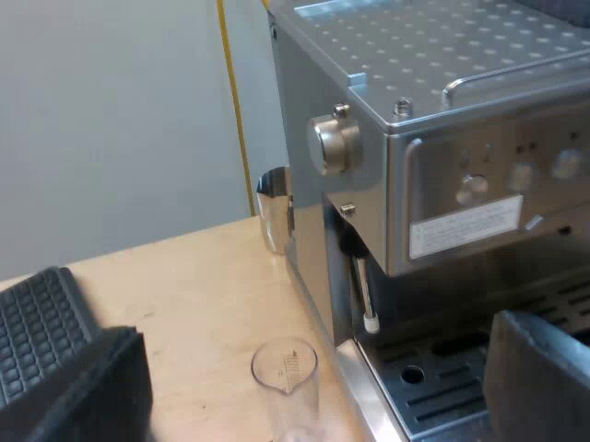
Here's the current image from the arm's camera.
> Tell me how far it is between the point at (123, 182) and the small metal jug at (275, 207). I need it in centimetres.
78.9 centimetres
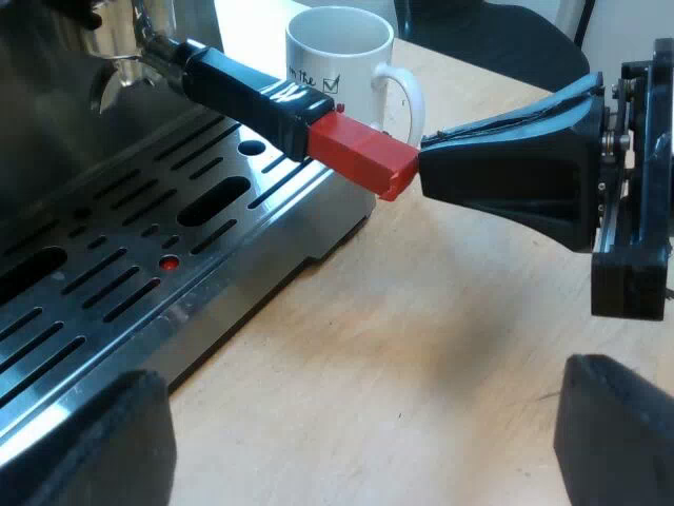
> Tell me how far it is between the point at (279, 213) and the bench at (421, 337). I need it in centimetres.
11.7 centimetres
